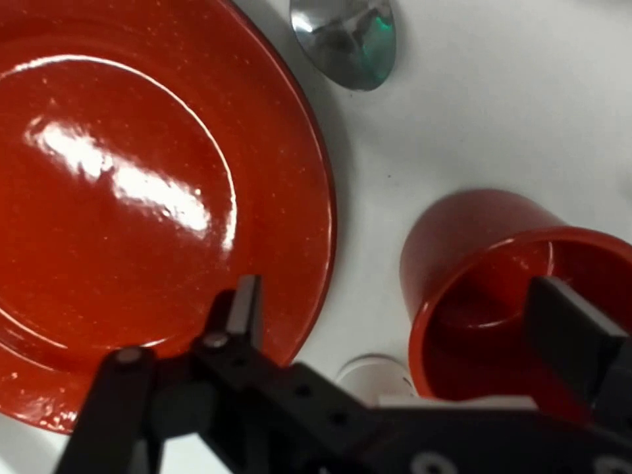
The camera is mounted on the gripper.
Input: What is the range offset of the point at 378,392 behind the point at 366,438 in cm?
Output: 16.3 centimeters.
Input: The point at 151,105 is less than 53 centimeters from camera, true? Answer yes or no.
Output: Yes.
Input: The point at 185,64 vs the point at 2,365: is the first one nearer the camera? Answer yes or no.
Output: Yes.
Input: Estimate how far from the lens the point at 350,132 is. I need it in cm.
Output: 22.7 centimeters.
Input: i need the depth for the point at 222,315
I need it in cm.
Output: 13.3 centimeters.
